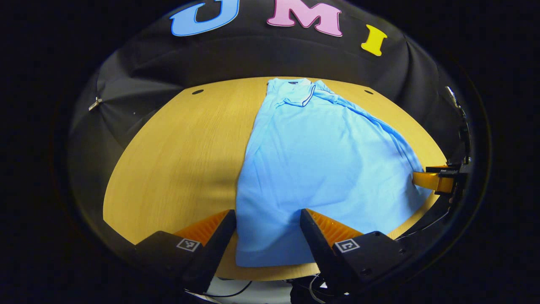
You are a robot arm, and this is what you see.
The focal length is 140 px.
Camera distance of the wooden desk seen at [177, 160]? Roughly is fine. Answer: About 20 cm
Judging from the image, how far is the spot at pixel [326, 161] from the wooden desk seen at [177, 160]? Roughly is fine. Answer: About 25 cm
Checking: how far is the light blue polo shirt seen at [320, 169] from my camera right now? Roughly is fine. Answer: About 18 cm
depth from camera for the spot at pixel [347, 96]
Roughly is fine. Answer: About 41 cm
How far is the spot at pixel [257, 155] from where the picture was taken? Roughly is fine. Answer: About 20 cm
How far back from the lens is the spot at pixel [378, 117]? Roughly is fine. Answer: About 32 cm
